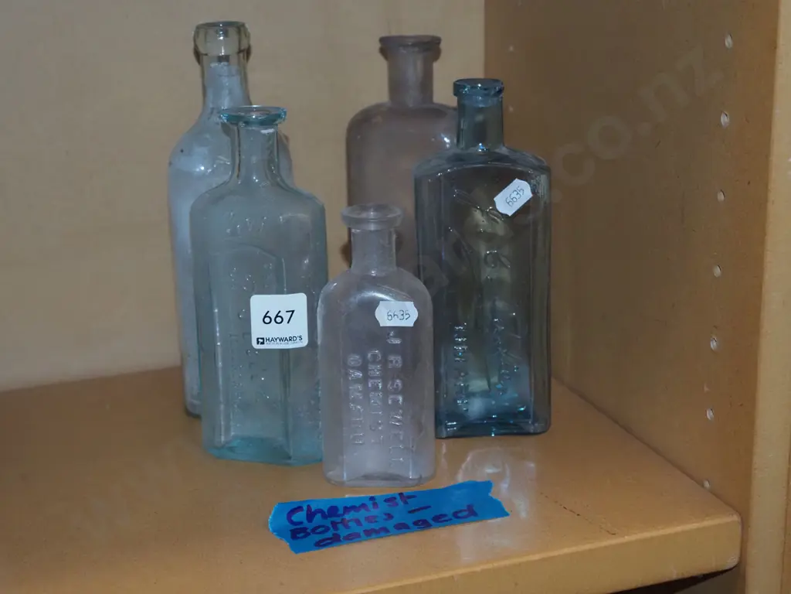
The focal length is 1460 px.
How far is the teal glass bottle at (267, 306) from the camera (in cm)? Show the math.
Endpoints: (251, 106), (269, 464)
Real span ≈ 16.6 cm
Span in pixels = √((269 − 251)² + (464 − 106)²) = 358 px
Distance from the camera = focal length × real span / span in pixels = 1460 × 16.6 / 358 = 67.7 cm
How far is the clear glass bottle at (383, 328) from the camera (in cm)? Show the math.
Endpoints: (373, 203), (378, 486)
Real span ≈ 12.4 cm
Span in pixels = √((378 − 373)² + (486 − 203)²) = 283 px
Distance from the camera = focal length × real span / span in pixels = 1460 × 12.4 / 283 = 64.0 cm
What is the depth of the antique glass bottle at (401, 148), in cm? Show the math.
Endpoints: (383, 36), (414, 273)
Real span ≈ 12.5 cm
Span in pixels = √((414 − 383)² + (273 − 36)²) = 239 px
Distance from the camera = focal length × real span / span in pixels = 1460 × 12.5 / 239 = 76.4 cm
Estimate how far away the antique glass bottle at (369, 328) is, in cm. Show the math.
Endpoints: (373, 203), (378, 486)
Real span ≈ 12.4 cm
Span in pixels = √((378 − 373)² + (486 − 203)²) = 283 px
Distance from the camera = focal length × real span / span in pixels = 1460 × 12.4 / 283 = 64.0 cm
